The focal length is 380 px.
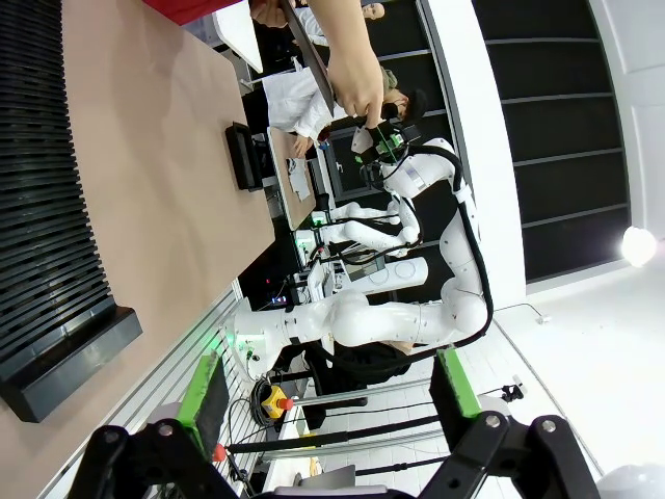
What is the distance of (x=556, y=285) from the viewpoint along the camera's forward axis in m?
4.860

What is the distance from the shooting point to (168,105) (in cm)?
61.0

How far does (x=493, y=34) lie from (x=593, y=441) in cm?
466.5

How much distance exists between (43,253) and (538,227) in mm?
5484

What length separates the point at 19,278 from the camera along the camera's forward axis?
0.765 ft

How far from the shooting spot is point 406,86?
14.643ft

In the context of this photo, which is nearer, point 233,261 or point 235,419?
point 233,261

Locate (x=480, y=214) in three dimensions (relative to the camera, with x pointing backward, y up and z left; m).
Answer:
(-4.619, 0.525, -1.924)

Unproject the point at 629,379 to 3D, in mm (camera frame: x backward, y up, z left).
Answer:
(-2564, -1153, -2743)

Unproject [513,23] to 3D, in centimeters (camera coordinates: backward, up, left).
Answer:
(-389.7, 305.5, -239.5)

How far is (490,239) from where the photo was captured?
15.395 feet

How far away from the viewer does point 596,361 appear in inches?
119.35

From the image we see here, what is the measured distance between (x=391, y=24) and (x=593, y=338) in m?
4.521

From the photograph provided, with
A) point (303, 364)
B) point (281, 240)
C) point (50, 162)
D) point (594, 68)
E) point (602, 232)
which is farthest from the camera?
point (602, 232)

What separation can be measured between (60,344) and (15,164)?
165 millimetres

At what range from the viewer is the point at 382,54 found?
4.342 meters

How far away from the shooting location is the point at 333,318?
1.026 meters

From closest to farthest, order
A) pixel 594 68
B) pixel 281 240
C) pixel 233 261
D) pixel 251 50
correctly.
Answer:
pixel 233 261
pixel 251 50
pixel 281 240
pixel 594 68

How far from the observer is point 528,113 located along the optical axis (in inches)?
168.63

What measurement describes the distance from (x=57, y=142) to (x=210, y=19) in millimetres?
1148

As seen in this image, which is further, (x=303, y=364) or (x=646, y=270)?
(x=646, y=270)

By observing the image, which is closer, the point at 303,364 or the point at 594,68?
the point at 303,364

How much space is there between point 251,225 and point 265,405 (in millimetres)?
552
